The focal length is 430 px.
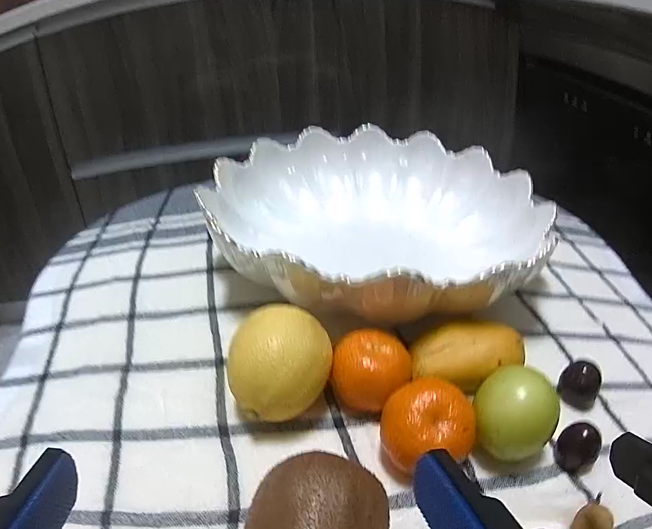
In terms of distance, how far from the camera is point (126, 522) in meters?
0.156

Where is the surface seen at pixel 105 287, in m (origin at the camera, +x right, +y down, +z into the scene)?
(-0.184, 0.015, 0.322)

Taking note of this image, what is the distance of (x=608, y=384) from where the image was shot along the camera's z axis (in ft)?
0.795

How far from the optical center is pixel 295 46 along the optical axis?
0.766m

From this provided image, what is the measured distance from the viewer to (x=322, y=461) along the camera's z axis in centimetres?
14.6

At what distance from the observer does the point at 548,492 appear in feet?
0.584

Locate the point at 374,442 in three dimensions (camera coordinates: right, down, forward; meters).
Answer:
(0.028, 0.092, 0.209)

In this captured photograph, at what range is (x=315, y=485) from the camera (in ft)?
0.445

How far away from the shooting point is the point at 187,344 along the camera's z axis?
0.266 m

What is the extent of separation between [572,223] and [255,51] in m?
0.635

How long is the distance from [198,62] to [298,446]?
30.36 inches

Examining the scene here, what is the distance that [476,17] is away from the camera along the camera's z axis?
770 millimetres

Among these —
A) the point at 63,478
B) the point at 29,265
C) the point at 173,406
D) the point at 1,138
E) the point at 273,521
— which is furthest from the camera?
the point at 29,265

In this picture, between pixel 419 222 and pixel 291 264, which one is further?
pixel 419 222

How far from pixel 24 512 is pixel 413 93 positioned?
0.933 m

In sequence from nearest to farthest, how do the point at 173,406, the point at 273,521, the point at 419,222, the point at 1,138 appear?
the point at 273,521, the point at 173,406, the point at 419,222, the point at 1,138

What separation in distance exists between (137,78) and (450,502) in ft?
2.876

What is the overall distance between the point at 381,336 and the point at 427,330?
38 mm

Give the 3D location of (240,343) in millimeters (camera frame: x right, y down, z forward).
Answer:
(-42, 39, 207)

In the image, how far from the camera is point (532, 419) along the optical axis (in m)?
0.177

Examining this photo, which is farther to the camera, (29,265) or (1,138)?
(29,265)

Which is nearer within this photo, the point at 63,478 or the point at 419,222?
the point at 63,478

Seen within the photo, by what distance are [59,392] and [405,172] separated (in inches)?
14.87
